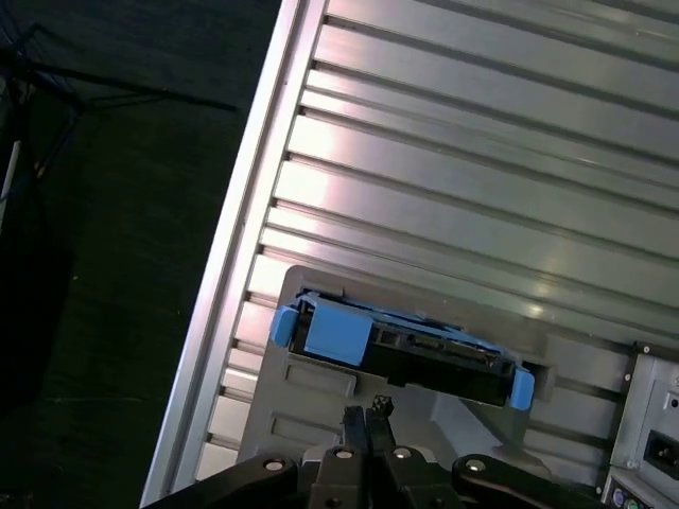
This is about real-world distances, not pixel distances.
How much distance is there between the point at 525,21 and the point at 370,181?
18.4 centimetres

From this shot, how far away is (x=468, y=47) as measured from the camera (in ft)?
1.121

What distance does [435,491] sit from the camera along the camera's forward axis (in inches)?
3.54

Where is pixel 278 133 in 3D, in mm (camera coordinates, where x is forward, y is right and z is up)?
(342, -50, 103)

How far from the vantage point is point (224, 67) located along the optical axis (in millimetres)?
1141

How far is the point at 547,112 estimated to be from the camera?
341 millimetres

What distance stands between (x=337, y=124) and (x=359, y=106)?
0.023 meters

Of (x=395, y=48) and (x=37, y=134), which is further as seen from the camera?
(x=37, y=134)

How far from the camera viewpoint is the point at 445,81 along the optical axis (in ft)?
1.120

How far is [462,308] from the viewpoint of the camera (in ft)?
1.106

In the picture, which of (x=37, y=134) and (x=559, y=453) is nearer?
(x=559, y=453)

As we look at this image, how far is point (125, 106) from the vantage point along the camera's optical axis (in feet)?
3.731

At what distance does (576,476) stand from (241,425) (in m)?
0.273

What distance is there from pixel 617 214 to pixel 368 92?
22.7 centimetres

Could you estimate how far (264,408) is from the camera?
1.073 feet

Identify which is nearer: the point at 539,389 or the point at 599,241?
the point at 539,389

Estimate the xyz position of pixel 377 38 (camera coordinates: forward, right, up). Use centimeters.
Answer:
(34.3, 3.1, 18.1)

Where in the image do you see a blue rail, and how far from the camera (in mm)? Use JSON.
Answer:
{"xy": [318, 331], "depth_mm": 181}
